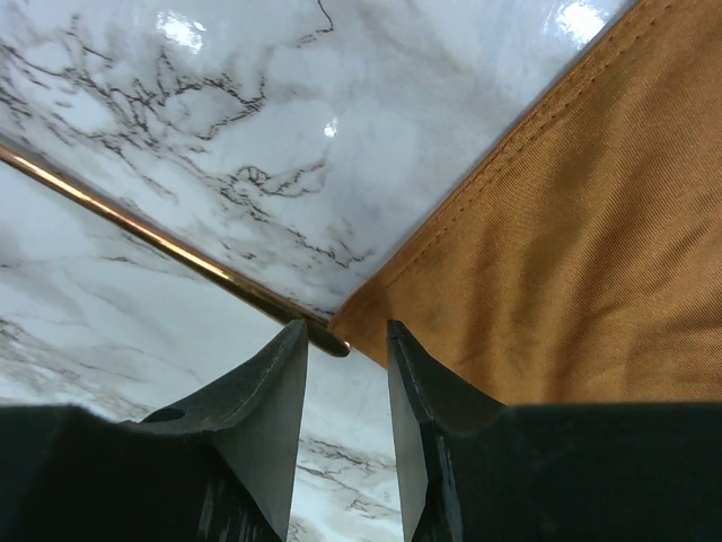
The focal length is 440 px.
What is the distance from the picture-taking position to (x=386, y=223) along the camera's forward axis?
137 mm

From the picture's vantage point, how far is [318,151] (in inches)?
5.04

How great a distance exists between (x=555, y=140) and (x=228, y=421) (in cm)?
10.4

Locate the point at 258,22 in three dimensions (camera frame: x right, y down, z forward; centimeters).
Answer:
(-2.7, -6.4, 11.2)

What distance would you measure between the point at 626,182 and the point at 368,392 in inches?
4.58

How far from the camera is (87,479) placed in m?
0.038

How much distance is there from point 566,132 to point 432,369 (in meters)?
0.071

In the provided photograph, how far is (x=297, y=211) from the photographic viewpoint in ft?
0.458

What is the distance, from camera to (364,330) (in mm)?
160

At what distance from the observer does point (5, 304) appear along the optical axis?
184 mm

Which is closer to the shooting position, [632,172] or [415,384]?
[415,384]

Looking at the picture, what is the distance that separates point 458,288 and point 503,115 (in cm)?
5.5

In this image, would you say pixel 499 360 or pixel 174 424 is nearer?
pixel 174 424

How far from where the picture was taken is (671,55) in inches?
4.04

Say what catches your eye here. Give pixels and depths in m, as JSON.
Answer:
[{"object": "fork", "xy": [169, 243], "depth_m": 0.154}]

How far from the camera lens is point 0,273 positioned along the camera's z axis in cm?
17.5

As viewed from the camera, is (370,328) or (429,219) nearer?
(429,219)

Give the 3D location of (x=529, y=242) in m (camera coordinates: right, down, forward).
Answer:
(0.050, -0.009, 0.133)
